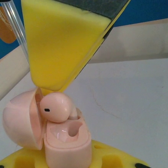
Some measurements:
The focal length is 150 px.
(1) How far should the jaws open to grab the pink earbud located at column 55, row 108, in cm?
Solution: Approximately 1.5 cm.
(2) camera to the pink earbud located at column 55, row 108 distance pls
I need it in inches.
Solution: Approximately 2.8 in.
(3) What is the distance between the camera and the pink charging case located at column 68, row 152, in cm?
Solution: Approximately 6.2 cm.
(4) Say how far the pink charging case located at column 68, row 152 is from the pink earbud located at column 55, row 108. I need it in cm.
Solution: Approximately 2.0 cm.
